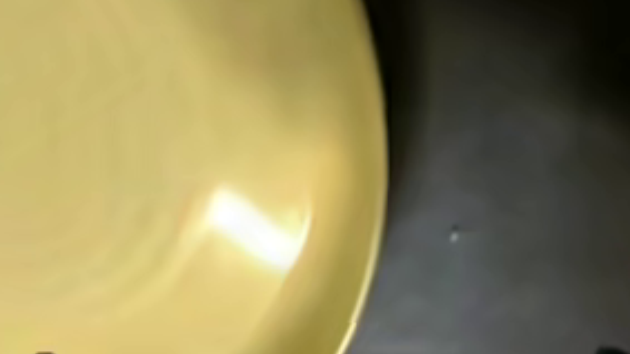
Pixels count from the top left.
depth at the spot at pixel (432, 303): 14.9 cm.
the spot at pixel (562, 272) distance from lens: 14.0 cm.
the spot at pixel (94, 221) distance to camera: 15.8 cm.
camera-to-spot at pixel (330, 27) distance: 13.0 cm.
